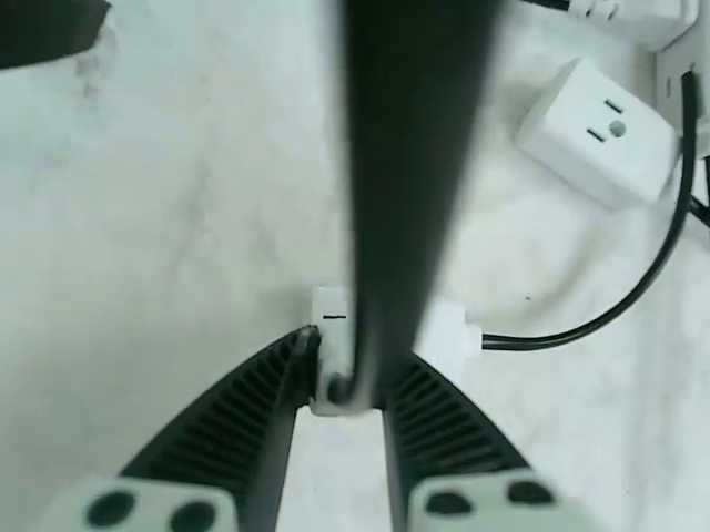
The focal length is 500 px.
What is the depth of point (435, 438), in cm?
8.8
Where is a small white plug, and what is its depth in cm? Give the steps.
Position in the image: (590, 130)
Endpoints: (542, 96), (664, 182)
Size in the image = √((664 − 542)² + (182 − 96)²) = 149 px
Actual size ≈ 4.8 cm
Distance = focal length × actual size ÷ size in the image = 500 × 4.8 ÷ 149 = 16.1 cm
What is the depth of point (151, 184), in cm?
16.7
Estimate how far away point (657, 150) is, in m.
0.163
